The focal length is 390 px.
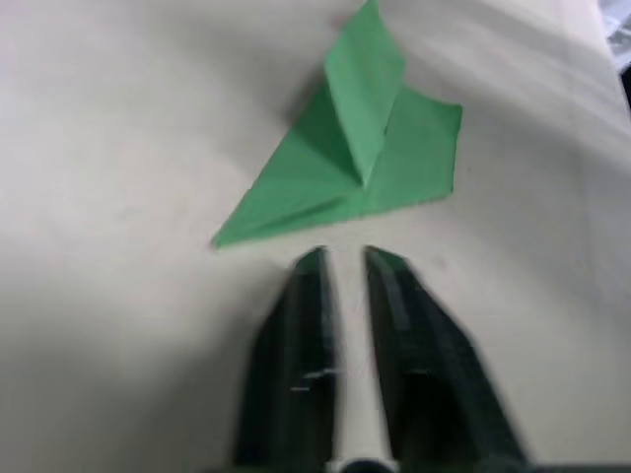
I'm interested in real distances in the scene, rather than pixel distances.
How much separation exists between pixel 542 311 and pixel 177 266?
0.13m

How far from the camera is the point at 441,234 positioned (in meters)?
0.15

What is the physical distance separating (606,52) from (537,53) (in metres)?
0.12

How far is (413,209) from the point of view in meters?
0.15

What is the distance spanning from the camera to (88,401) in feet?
0.27

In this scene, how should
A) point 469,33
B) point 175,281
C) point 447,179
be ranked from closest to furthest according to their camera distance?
point 175,281
point 447,179
point 469,33

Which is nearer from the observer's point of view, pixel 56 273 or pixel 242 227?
pixel 56 273

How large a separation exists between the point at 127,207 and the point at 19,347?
1.74 inches

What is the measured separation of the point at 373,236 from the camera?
138 mm

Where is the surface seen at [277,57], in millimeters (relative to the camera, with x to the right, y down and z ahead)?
(-19, -86, 186)

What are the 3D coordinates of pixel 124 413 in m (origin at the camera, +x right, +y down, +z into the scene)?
(-0.042, 0.039, 0.084)

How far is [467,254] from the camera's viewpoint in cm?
14.7

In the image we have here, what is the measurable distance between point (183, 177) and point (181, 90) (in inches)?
1.87

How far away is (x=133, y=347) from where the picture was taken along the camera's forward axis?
91 mm

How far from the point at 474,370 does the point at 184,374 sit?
6.5 cm

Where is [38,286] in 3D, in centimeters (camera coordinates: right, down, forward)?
(-6.7, 1.2, 9.3)

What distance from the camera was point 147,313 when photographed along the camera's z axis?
0.10 metres

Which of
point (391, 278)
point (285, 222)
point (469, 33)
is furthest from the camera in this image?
point (469, 33)

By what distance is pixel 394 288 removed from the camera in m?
0.08

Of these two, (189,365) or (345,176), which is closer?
(189,365)

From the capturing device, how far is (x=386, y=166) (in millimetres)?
161

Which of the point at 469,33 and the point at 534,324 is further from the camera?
the point at 469,33

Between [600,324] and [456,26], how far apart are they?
25.7 centimetres
